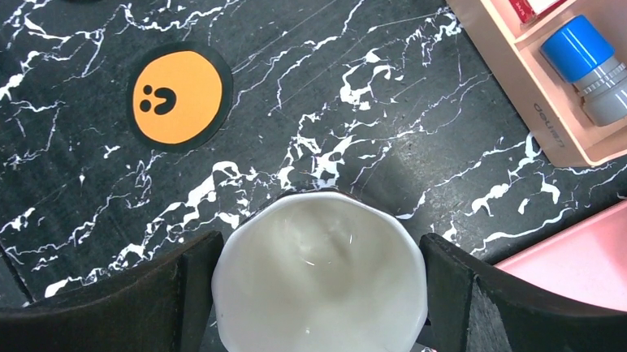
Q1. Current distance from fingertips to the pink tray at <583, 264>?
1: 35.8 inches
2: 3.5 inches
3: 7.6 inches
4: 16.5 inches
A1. 3

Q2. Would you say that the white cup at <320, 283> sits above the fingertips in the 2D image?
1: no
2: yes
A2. 1

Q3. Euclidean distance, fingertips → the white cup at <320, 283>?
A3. 0.8 inches

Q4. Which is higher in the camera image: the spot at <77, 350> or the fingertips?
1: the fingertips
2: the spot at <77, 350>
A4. 1

